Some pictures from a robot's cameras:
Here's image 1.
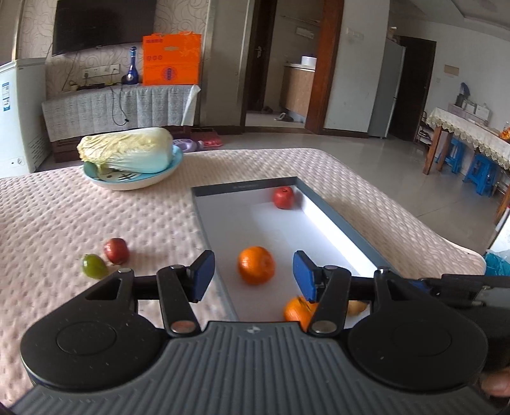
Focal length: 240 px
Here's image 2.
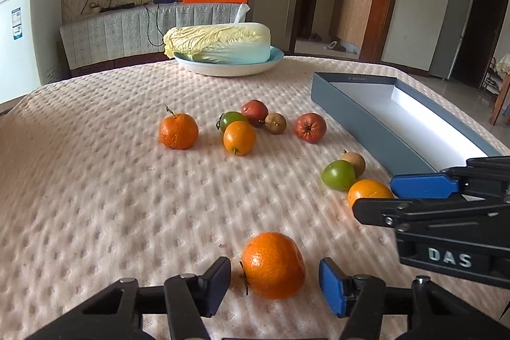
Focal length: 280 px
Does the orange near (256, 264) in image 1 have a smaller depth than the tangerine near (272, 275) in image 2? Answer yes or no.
no
